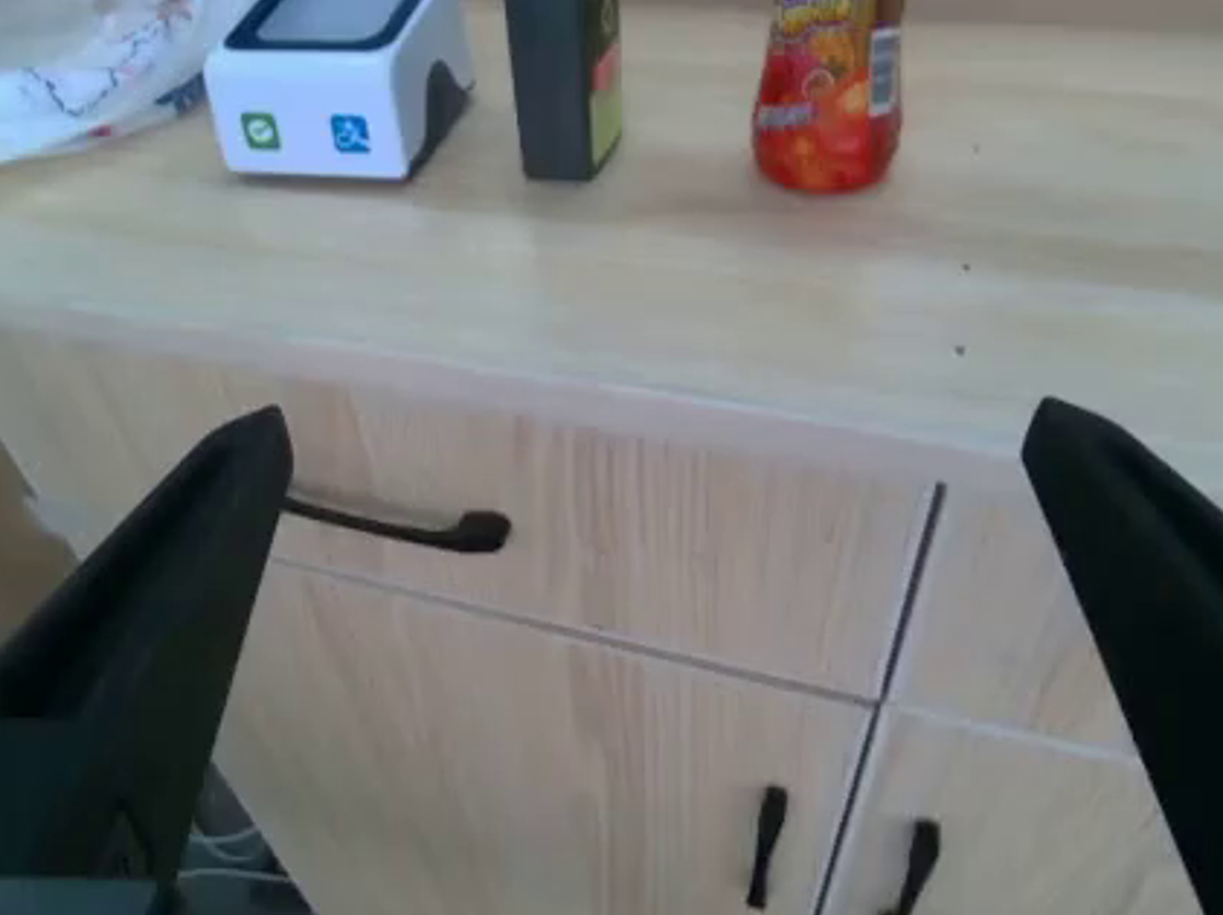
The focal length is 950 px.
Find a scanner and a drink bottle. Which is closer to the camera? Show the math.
Scanner: pixel (341, 68), depth ≈ 42.0 cm
Drink bottle: pixel (832, 68), depth ≈ 37.5 cm
Compare the depths: 37.5 < 42.0
Closer: drink bottle
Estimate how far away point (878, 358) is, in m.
0.340
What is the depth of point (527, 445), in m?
0.355
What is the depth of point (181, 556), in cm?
9.4
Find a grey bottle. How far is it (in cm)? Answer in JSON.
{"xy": [562, 62], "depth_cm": 40.5}
